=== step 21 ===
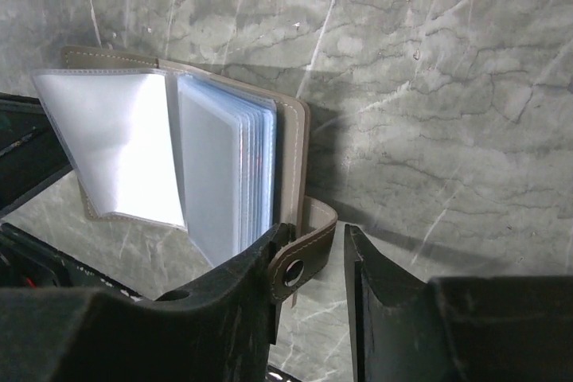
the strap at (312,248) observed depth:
5 inches
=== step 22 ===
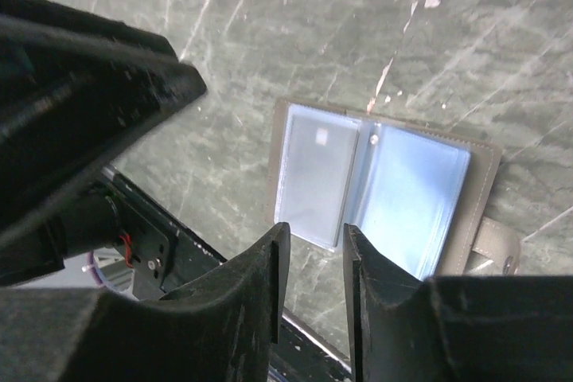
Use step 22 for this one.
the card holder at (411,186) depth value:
8 inches
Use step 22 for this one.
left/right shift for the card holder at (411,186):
right: 2 inches
